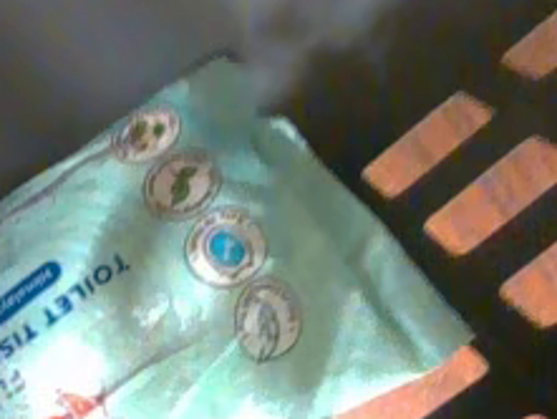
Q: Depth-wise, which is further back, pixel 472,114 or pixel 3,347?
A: Pixel 472,114
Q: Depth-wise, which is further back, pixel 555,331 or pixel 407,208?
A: Pixel 407,208
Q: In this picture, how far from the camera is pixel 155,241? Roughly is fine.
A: 15 cm
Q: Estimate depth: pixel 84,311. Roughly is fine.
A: 15 cm
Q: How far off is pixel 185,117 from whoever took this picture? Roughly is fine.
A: 17 cm
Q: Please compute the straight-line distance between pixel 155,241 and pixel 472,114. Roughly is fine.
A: 7 cm
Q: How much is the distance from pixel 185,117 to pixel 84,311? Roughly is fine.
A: 5 cm
